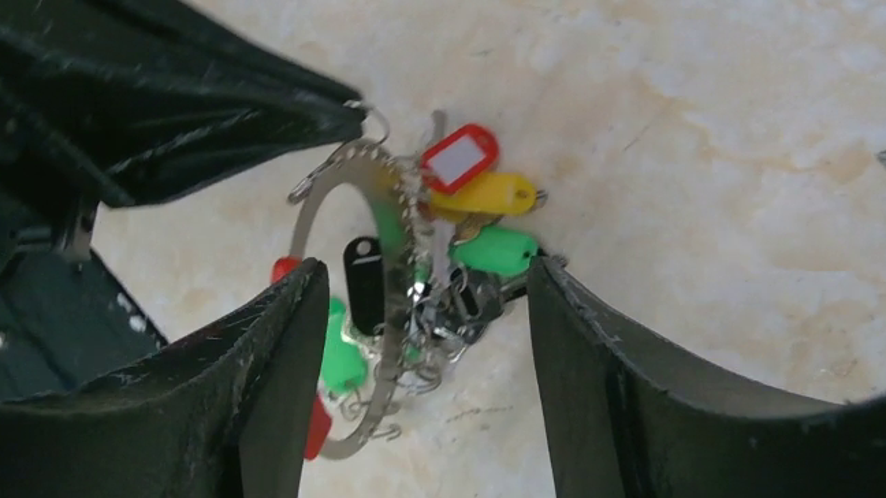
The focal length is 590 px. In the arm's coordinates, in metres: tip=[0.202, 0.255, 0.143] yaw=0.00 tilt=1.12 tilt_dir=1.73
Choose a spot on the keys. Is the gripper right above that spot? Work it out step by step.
Keys: at (495, 249)
Spot straight below the gripper: (524, 293)
Offset right in the image ~ -0.009 m
Offset up in the image ~ 0.018 m
Image right, in the arm's axes = (cos(yaw), sin(yaw)) = (cos(0.00), sin(0.00)) = (1.000, 0.000)
Image up, in the arm's axes = (-sin(yaw), cos(yaw)) = (0.000, 1.000)
Move = offset right * image right + offset up * image up = -0.009 * (1.000, 0.000) + 0.018 * (0.000, 1.000) = (-0.009, 0.018) m
Target = tip + move = (0.202, 0.255) + (-0.009, 0.018) = (0.193, 0.273) m
Length of the move = sqrt((-0.009)**2 + 0.018**2) = 0.02012 m
Lined up (within 0.02 m)? 0.02012 >= 0.02, so no
